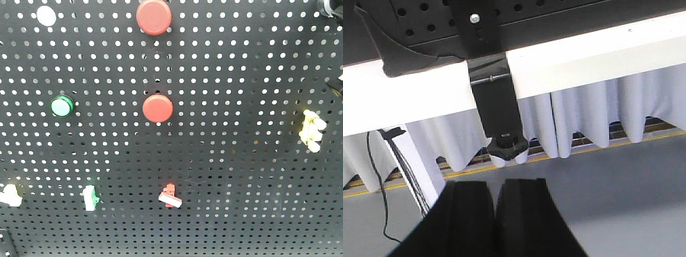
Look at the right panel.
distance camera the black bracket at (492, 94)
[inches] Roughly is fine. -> 11 in
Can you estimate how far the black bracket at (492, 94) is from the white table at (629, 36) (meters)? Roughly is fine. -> 0.11 m
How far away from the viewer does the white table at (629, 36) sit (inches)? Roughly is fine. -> 11 in
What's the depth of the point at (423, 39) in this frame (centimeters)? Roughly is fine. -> 28 cm
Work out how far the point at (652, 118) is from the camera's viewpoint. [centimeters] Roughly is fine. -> 141 cm
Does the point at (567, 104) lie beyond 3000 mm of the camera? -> no
